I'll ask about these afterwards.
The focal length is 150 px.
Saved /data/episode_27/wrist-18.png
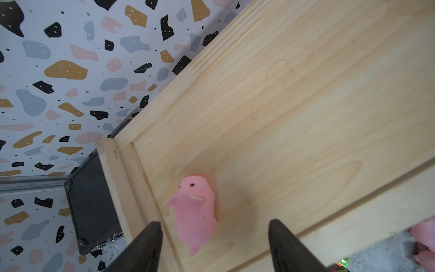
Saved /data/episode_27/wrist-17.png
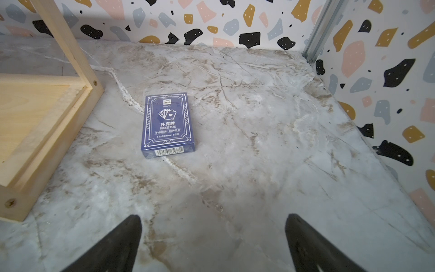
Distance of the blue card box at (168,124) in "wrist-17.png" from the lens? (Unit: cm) 18.8
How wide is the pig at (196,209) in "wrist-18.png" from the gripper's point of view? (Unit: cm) 3.2
